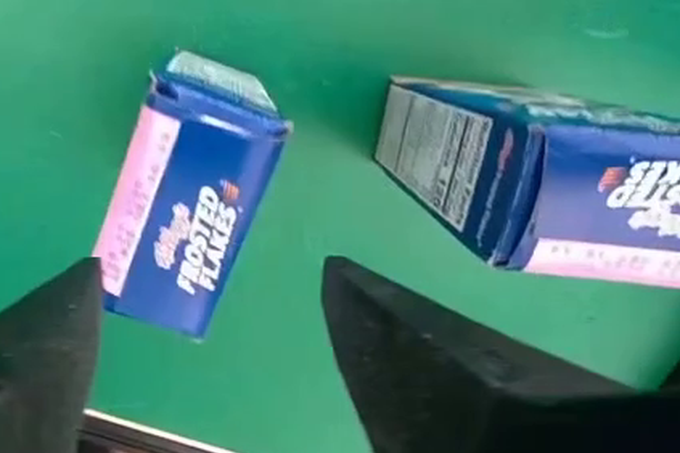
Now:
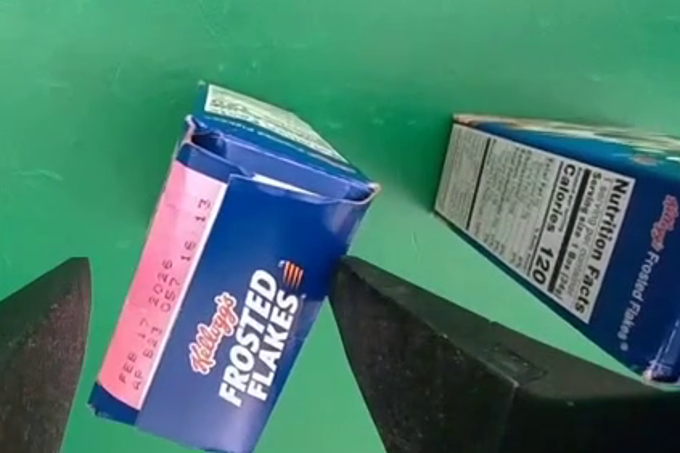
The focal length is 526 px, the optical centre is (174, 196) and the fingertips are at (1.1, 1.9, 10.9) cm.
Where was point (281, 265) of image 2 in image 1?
[222, 184]
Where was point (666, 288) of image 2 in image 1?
[504, 197]
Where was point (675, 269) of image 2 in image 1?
[510, 183]
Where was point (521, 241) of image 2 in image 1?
[428, 176]
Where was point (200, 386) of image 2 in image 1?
[163, 278]
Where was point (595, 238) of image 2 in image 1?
[470, 167]
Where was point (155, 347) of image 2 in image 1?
[129, 247]
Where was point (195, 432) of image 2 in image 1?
[160, 316]
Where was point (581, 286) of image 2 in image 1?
[459, 205]
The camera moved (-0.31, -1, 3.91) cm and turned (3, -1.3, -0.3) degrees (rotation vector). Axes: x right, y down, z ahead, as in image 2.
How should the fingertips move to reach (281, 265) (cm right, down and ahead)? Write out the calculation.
Match in image 1: (222, 184)
Lens distortion: small
Without the rotation = (222, 184) rotated by (-3, 1.3, 0.3) degrees = (234, 212)
Shift in y = 212 - 265 = -53 px
Pixels from centre = 212 - 196 = 16 px
Depth = (focal length * move down - pixels from centre * move ahead) / shift = (526 * (-1) - 16 * 3.91) / (-53) = (-526 - 62.56) / (-53) = -588.56 / (-53) = 11.1 cm
Right of the camera = (x - centre x) * depth / focal length = (281 - 174) * 11.1 / 526 = 2.3 cm
Down from the camera = (y - centre y) * depth / focal length = (265 - 196) * 11.1 / 526 = 1.5 cm
Offset = (right, down, depth) - fingertips = (2.3, 1.5, 11.1) - (1.1, 1.9, 10.9) = (1.2, -0.4, 0.2) cm
Would closing now pinch that exact spot? yes
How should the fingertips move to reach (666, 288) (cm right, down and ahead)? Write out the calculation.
Match in image 1: (504, 197)
Lens distortion: small
Without the rotation = (504, 197) rotated by (-3, 1.3, 0.3) degrees = (521, 227)
Shift in x = 521 - 666 = -145 px
Pixels from centre = 521 - 174 = 347 px
Depth = (focal length * move right - pixels from centre * move ahead) / shift = (526 * (-0.31) - 347 * 3.91) / (-145) = (-163.06 - 1356.77) / (-145) = -1519.83 / (-145) = 10.5 cm
Right of the camera: about 10.0 cm
Down from the camera: about 1.9 cm
Offset = (right, down, depth) - fingertips = (10.0, 1.9, 10.5) - (1.1, 1.9, 10.9) = (8.9, 0.0, -0.4) cm
Would closing now pinch that exact spot? no
